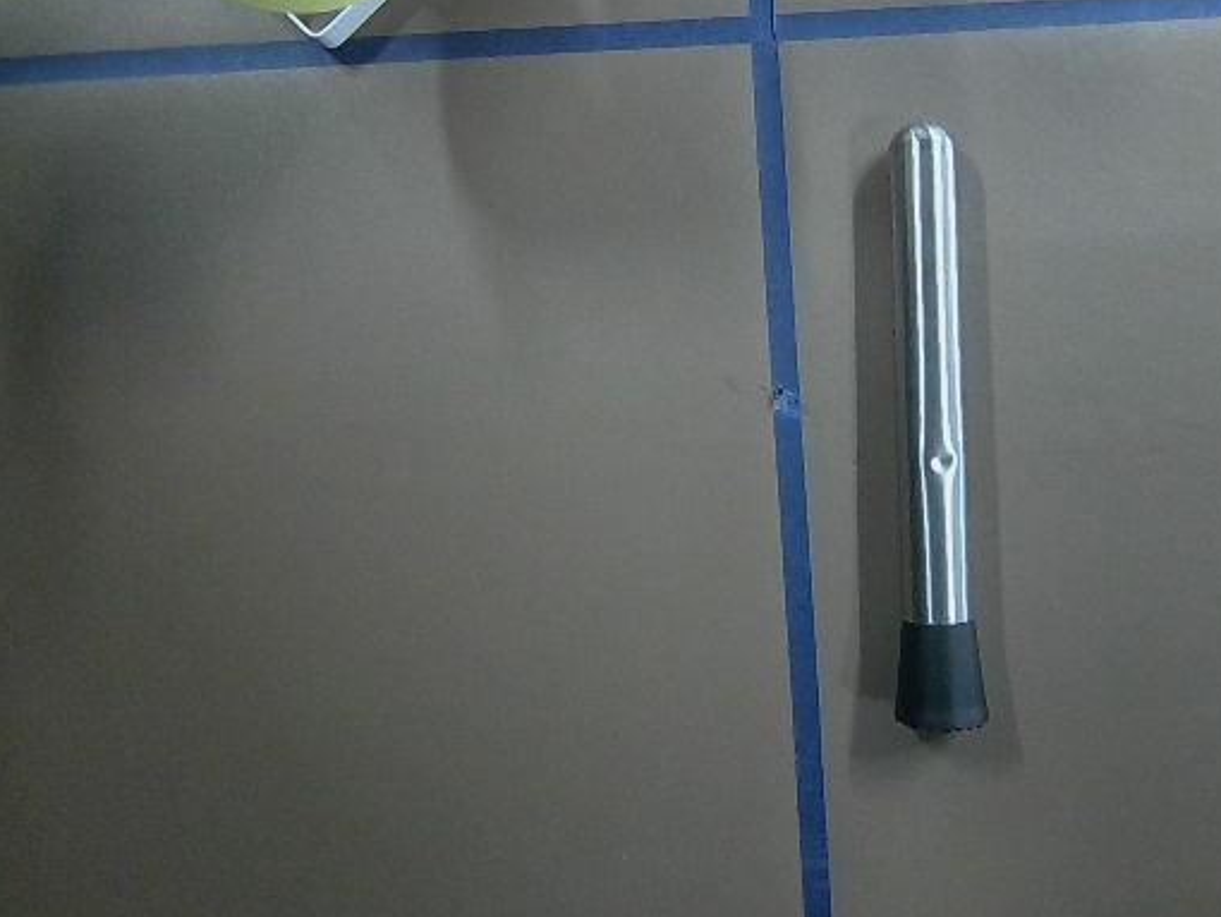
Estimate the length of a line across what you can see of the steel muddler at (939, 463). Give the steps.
Real size ≈ 20.7 cm
Edges: (938, 125), (941, 736)
Size in pixels = √((941 − 938)² + (736 − 125)²) = 611 px
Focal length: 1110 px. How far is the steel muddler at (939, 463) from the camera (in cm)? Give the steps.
Distance = focal length × real size ÷ size in pixels = 1110 × 20.7 ÷ 611 = 37.6 cm
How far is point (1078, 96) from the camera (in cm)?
40.3
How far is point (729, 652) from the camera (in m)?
0.396
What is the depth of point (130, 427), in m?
0.391
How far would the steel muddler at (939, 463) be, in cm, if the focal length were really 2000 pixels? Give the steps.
Distance = focal length × real size ÷ size in pixels = 2000 × 20.7 ÷ 611 = 67.8 cm
